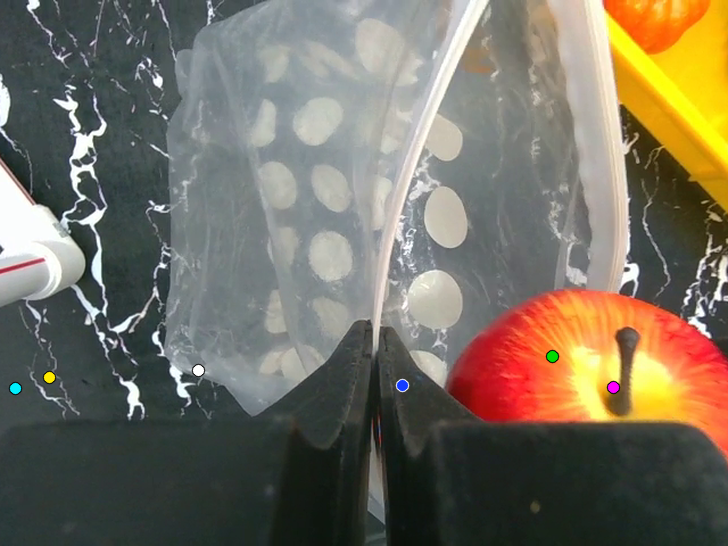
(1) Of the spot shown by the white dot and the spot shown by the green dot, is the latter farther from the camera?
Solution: no
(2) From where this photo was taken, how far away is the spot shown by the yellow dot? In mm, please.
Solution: 338 mm
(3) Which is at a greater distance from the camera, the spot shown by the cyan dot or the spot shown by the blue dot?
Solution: the spot shown by the cyan dot
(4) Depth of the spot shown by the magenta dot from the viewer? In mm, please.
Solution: 106 mm
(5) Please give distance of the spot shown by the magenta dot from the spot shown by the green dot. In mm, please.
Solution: 14 mm
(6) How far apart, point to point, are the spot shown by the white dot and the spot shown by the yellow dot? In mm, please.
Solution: 98 mm
